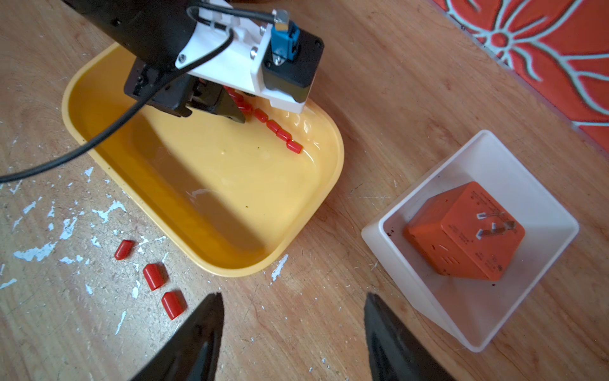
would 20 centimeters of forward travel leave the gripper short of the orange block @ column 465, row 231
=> nope
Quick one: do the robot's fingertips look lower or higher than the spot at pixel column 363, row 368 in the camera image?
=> higher
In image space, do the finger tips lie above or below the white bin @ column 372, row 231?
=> below
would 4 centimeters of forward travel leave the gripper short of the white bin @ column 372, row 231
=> yep
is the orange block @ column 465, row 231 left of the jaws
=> nope
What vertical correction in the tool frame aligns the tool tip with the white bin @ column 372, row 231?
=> 3.3 centimeters down
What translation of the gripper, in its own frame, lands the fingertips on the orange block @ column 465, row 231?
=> 14.2 centimeters right, 2.6 centimeters down, 8.6 centimeters forward
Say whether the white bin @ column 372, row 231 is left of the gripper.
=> nope
